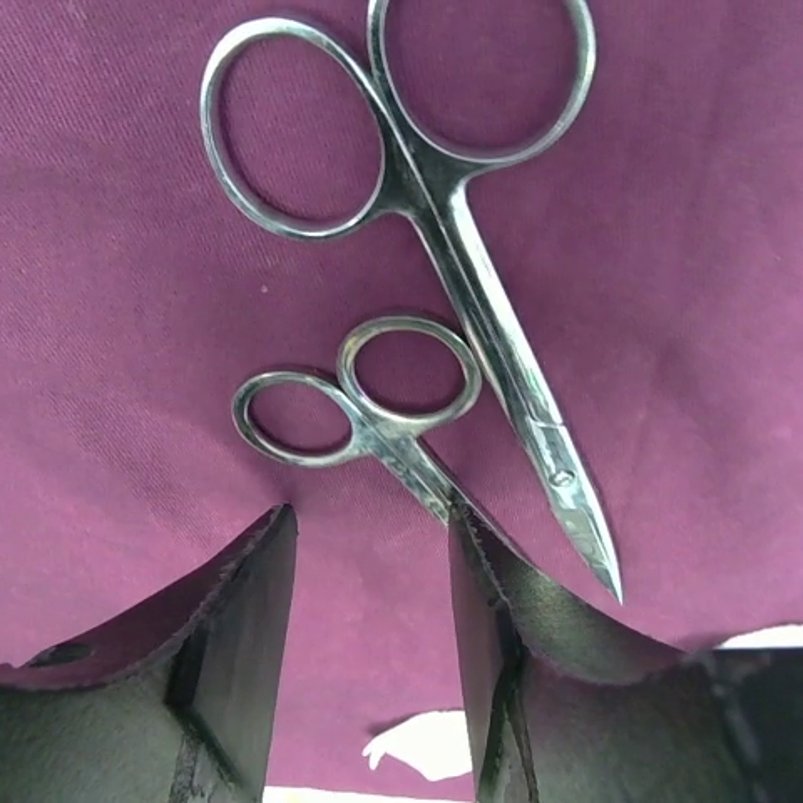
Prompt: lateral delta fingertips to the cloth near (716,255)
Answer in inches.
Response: right 2.3

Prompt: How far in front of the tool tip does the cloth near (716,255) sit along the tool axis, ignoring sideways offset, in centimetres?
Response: 0.6

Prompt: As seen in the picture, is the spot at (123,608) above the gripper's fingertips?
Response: no

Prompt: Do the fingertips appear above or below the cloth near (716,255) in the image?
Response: below

